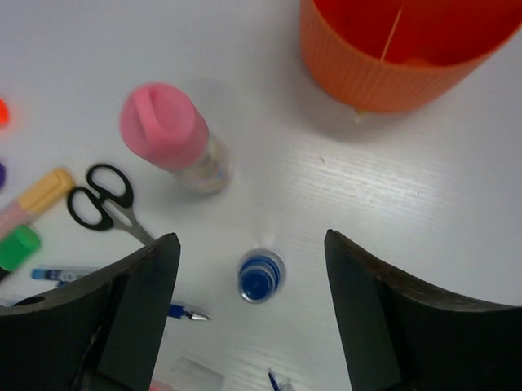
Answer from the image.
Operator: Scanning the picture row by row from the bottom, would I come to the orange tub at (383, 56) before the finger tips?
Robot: No
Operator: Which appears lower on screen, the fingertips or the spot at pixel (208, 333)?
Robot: The spot at pixel (208, 333)
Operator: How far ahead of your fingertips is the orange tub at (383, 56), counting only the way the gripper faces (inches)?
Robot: About 4.5 inches
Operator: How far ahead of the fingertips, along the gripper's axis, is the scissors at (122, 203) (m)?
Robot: About 0.100 metres
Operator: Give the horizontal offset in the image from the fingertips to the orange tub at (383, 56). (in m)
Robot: Right 0.081 metres
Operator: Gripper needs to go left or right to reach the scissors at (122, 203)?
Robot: Left
